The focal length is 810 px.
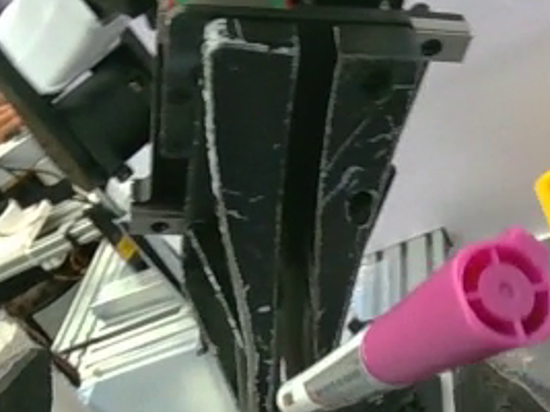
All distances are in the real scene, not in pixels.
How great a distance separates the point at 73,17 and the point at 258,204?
25.4 cm

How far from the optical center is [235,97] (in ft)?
0.629

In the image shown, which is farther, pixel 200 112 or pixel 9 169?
pixel 9 169

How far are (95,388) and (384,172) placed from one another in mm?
871

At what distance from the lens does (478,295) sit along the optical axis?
79 mm

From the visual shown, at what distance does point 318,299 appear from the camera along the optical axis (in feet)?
0.697

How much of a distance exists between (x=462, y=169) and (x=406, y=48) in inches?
26.43

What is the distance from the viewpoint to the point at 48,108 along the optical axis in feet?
1.698

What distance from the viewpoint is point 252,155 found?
0.198 meters

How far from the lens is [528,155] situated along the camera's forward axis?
0.824 m

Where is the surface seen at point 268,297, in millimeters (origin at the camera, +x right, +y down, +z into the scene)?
(-2, 24, 207)

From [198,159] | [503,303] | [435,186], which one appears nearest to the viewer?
[503,303]

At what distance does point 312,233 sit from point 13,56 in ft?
1.121

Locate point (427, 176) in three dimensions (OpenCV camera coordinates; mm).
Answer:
(160, -30, 856)

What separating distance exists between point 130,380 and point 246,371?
79.4 cm

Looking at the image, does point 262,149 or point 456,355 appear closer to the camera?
point 456,355

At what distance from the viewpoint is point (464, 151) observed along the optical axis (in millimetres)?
831

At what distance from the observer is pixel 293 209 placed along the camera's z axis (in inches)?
8.70

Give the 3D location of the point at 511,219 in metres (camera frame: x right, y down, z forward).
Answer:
(0.254, 0.015, 0.869)

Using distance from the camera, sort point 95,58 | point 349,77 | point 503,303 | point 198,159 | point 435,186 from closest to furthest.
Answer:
point 503,303 < point 349,77 < point 198,159 < point 95,58 < point 435,186

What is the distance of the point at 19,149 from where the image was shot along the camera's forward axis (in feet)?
2.807

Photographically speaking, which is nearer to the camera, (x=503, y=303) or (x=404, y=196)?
(x=503, y=303)

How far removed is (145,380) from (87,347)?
0.174m
